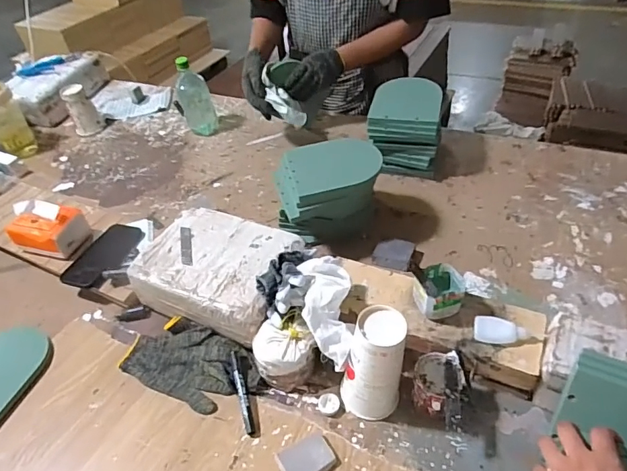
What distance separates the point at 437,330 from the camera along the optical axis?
2.198ft

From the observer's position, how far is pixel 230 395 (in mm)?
691

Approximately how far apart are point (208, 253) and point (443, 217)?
1.614 feet

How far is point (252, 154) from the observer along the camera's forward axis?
3.918 feet

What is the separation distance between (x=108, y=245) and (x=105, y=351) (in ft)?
0.809

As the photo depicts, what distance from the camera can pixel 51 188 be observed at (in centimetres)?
115.2

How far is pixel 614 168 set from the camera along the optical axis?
101.6 centimetres

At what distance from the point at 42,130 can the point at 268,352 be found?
45.89 inches

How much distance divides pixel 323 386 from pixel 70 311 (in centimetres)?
51.8

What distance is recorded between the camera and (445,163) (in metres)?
1.066

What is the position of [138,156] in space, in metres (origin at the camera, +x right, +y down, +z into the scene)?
(-0.478, -0.216, 1.238)

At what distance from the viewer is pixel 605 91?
2068 millimetres

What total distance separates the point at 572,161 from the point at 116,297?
102.7cm

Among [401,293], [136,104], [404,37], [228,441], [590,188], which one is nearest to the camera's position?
[228,441]

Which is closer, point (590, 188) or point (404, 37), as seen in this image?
point (590, 188)

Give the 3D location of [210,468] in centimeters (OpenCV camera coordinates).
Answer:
(-14.0, 31.6, 61.3)

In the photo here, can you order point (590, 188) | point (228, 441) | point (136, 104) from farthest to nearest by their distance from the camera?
1. point (136, 104)
2. point (590, 188)
3. point (228, 441)

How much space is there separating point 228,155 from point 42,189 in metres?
0.472

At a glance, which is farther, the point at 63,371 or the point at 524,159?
the point at 524,159

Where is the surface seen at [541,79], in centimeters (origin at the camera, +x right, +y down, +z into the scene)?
(127.3, -87.1, 252.9)

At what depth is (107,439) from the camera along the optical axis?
0.652m

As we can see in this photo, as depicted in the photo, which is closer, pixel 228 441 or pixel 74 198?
pixel 228 441

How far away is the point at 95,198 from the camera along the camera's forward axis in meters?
1.125
